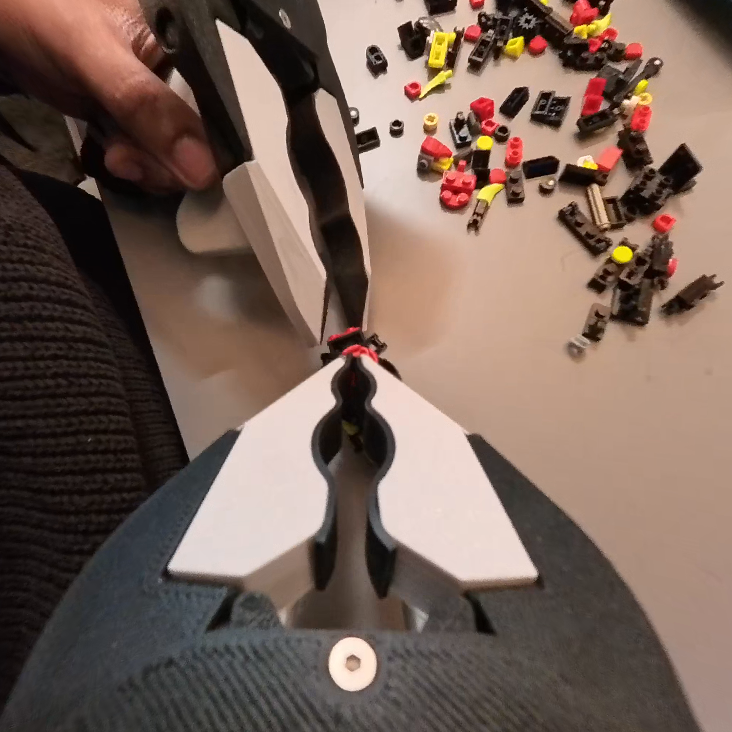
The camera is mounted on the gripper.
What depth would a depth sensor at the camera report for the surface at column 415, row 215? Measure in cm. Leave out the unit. 20.7
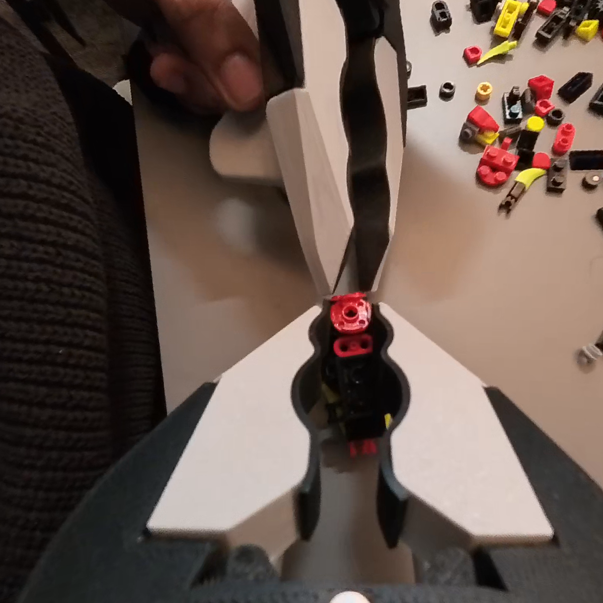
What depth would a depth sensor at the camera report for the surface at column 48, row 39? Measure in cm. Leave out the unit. 95.7
